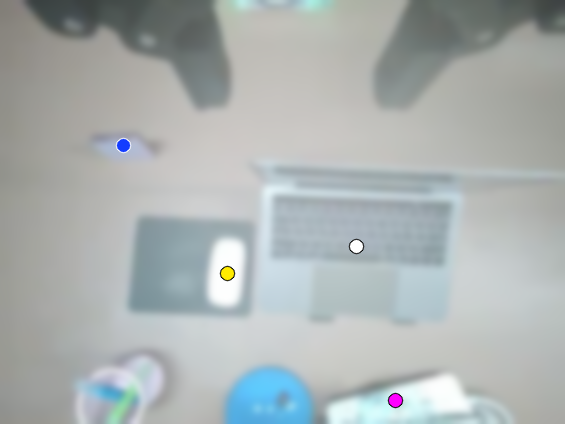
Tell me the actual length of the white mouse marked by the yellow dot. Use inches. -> Roughly 4.4 inches.
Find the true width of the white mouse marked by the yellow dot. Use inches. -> Roughly 2.3 inches.
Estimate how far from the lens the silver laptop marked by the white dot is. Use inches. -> Roughly 20.9 inches.
